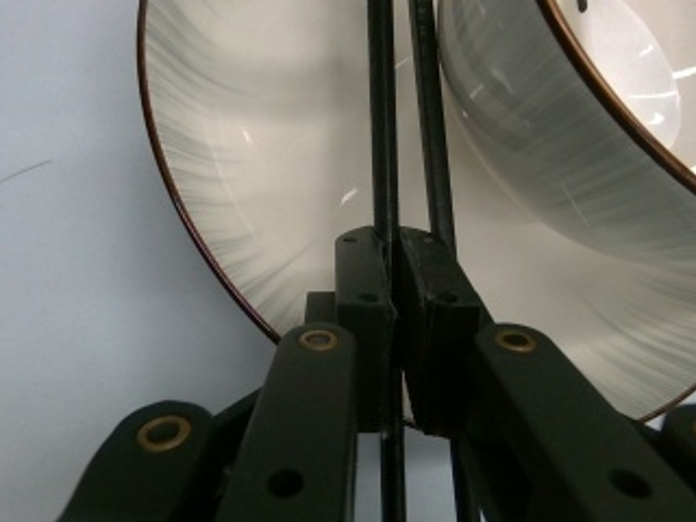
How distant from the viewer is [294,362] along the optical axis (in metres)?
0.068

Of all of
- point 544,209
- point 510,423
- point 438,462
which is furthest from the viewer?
point 438,462

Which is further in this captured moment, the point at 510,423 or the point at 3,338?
the point at 3,338

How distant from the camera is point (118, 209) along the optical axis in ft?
0.401

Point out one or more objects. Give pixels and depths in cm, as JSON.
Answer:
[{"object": "chopsticks", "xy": [379, 131], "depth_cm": 10.1}, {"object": "bowl", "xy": [583, 142], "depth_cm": 8.0}, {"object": "saucer", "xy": [251, 164], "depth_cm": 12.3}]

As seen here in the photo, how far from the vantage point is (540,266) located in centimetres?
14.2

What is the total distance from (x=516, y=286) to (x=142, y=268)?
4.09 inches

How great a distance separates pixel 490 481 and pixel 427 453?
63mm

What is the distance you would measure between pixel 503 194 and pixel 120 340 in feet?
0.376

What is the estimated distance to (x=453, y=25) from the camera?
9.9cm

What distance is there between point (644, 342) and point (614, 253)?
3.9 cm

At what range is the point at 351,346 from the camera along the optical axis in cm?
7.1

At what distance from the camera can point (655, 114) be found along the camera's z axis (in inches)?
5.49

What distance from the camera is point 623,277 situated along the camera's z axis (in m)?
0.141

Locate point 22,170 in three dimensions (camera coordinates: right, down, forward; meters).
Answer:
(-0.083, -0.023, 0.119)

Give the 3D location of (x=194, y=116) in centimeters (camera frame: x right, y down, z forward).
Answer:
(-3.7, -3.5, 11.2)

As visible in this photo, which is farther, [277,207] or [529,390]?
[277,207]

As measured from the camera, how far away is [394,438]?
0.090 meters
